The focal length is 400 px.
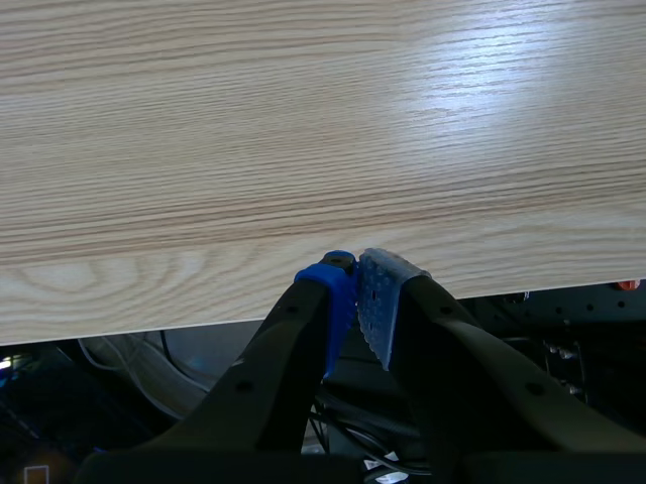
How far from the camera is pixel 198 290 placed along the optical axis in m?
0.182

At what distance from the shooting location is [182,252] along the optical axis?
184 millimetres

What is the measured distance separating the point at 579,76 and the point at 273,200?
153 millimetres

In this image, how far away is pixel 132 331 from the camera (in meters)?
0.182

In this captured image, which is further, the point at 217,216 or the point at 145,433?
the point at 145,433

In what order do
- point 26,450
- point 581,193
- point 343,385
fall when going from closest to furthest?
point 581,193 → point 343,385 → point 26,450

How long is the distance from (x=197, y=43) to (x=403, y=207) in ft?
0.417

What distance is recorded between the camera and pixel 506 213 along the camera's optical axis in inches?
7.04

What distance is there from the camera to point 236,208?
0.604ft

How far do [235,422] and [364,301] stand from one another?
0.073 meters

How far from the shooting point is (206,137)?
0.187 metres

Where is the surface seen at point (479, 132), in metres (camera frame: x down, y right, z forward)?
(-0.054, 0.071, 0.182)

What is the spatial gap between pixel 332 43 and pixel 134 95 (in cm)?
9.9

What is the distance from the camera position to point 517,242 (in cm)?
17.8

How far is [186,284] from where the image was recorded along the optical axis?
18.3 cm

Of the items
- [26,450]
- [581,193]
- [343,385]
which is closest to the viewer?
[581,193]

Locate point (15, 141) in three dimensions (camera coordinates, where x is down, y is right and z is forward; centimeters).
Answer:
(-5.3, -15.1, 19.2)

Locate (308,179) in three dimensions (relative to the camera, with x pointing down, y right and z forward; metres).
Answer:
(-0.033, -0.008, 0.184)

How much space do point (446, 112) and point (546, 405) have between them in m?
0.151

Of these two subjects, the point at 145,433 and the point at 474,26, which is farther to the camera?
the point at 145,433

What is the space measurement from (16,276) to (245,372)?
0.176 m

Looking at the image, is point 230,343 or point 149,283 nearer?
point 149,283

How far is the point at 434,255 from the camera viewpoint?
179mm
